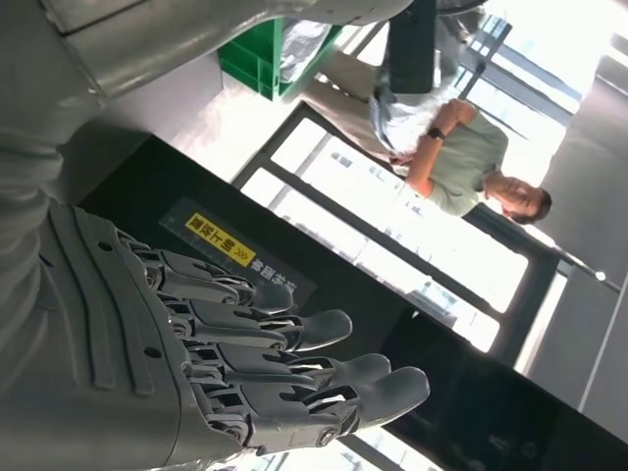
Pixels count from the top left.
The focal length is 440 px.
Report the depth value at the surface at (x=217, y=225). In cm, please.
53.9cm.
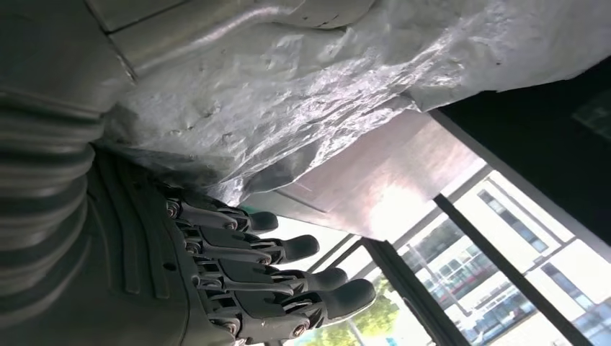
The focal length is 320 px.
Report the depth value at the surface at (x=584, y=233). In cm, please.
20.9cm.
